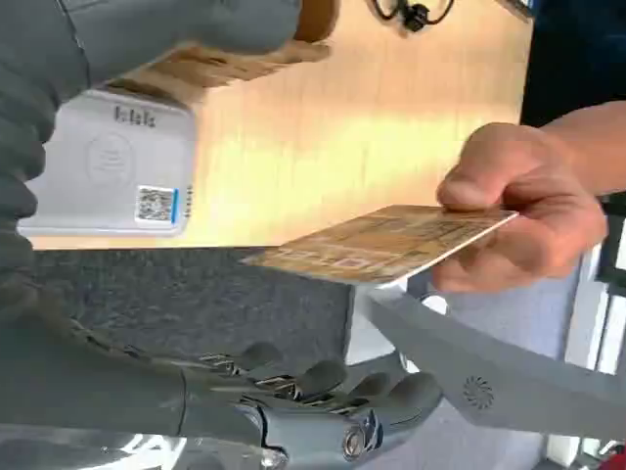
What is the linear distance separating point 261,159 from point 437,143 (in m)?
0.234

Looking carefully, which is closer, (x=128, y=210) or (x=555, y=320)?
(x=128, y=210)

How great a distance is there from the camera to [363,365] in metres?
1.645

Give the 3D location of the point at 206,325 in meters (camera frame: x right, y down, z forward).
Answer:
(-0.296, 0.253, 1.185)

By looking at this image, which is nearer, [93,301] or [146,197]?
[146,197]

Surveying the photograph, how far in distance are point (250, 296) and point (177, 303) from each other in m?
0.225

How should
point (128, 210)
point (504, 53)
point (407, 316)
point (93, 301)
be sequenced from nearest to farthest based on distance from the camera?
point (128, 210) < point (504, 53) < point (93, 301) < point (407, 316)

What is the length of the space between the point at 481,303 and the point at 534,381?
1118 millimetres

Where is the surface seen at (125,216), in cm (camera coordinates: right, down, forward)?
(-11.2, -1.1, 25.5)

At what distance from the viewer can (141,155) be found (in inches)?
10.00

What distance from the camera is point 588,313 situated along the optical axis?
2.988 meters

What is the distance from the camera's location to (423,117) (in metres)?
0.457

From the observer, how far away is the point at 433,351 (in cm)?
128.1

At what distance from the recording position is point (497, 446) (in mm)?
2632

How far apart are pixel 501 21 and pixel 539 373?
3.037ft

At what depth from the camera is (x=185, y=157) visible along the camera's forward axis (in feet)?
0.893

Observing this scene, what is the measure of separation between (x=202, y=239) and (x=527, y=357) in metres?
1.164

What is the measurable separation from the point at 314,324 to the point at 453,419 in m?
1.241

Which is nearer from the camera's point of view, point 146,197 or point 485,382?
point 146,197

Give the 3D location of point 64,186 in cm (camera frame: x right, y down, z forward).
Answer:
(-13.6, -2.6, 23.2)

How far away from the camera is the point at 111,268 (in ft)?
3.246

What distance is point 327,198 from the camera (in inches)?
15.42

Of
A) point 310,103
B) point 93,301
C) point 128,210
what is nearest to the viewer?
point 128,210
